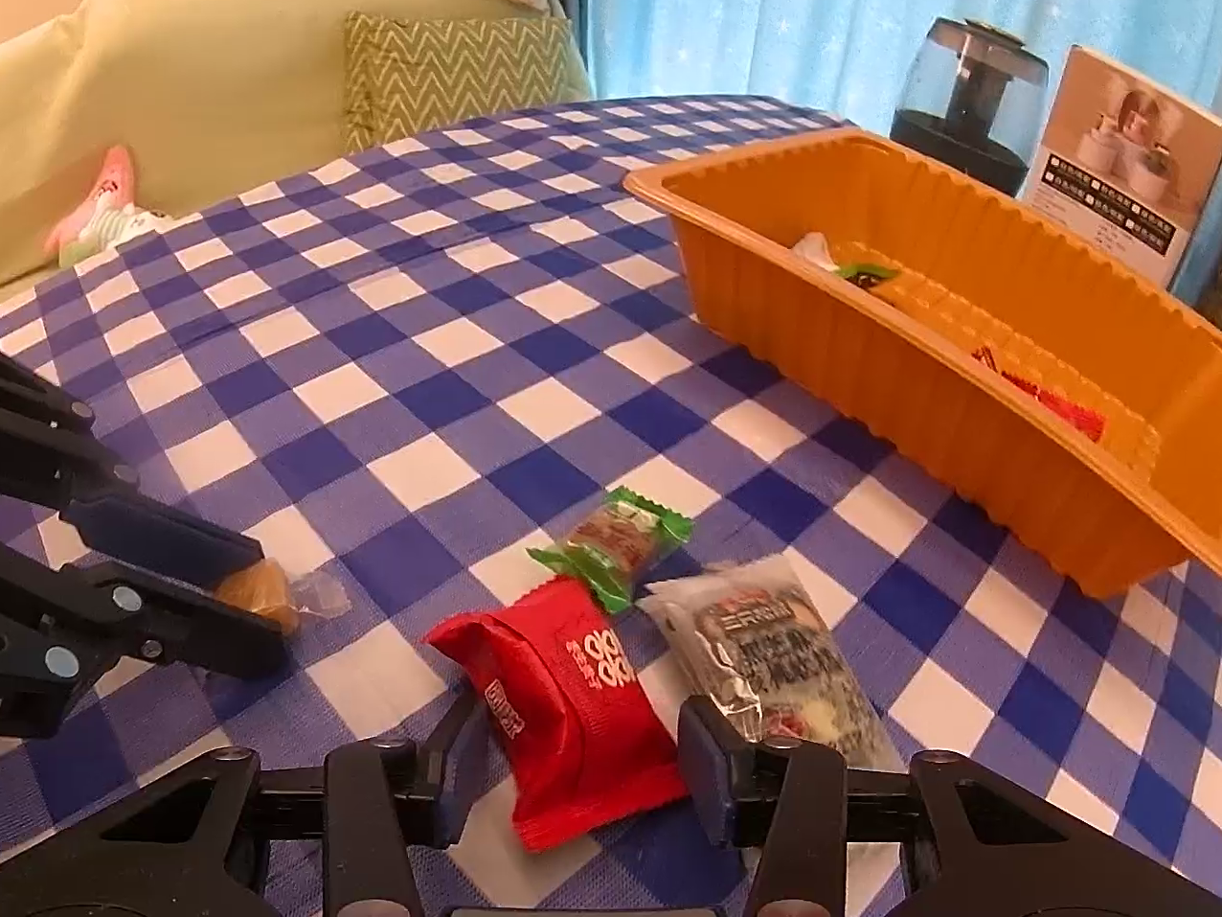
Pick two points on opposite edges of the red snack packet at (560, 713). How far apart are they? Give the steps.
Real span: about 5.2 cm
Opposite edges: (510, 605), (611, 821)
Apparent span = sqrt((611 - 510)^2 + (821 - 605)^2) = 238 px
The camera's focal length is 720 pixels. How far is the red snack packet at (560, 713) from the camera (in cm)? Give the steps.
Distance from the camera = focal length * real span / apparent span = 720 * 5.2 / 238 = 15.7 cm
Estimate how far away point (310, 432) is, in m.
0.239
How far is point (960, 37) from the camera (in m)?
0.419
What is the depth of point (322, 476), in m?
0.226
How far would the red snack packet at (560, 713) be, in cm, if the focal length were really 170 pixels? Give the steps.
Distance from the camera = focal length * real span / apparent span = 170 * 5.2 / 238 = 3.7 cm
